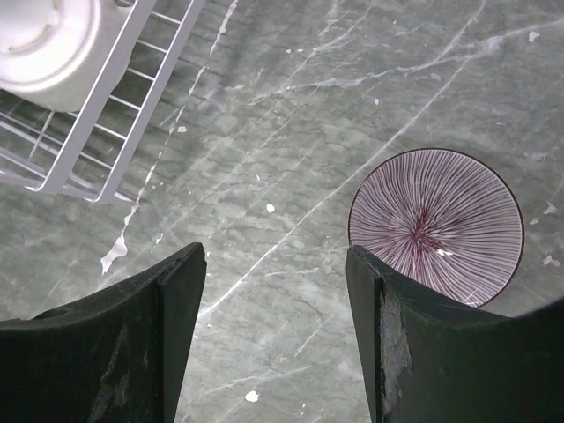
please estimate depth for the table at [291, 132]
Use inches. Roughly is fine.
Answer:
12
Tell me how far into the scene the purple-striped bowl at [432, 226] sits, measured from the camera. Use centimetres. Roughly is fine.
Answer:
27
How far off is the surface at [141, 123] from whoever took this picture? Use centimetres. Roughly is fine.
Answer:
27
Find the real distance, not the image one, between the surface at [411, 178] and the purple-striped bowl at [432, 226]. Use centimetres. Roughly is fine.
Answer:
4
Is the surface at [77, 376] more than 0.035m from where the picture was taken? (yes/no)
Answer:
Yes
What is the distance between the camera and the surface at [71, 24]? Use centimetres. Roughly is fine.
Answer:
24
